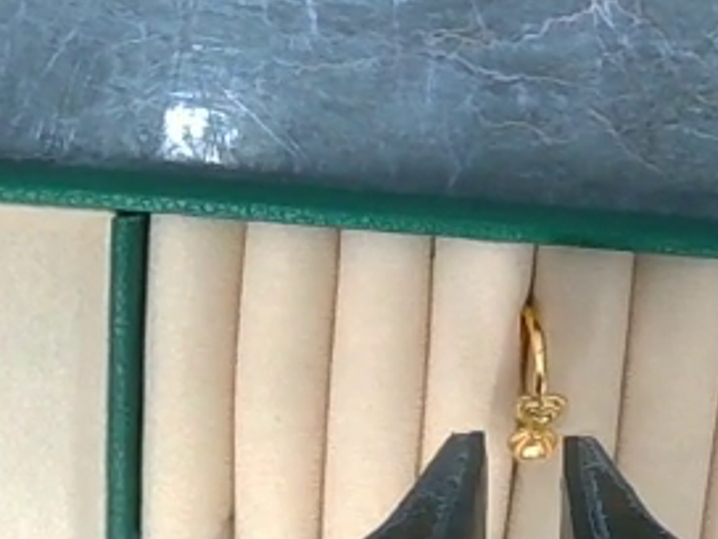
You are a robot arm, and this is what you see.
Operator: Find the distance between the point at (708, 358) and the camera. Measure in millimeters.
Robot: Somewhere near 156 mm.
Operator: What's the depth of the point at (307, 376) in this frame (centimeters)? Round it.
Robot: Its depth is about 17 cm.
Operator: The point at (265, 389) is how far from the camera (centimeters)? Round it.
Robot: 17 cm from the camera.
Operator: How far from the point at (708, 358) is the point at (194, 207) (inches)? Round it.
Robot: It comes to 3 in.
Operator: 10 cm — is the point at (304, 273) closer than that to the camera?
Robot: No
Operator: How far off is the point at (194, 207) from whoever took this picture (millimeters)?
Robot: 162 mm from the camera.
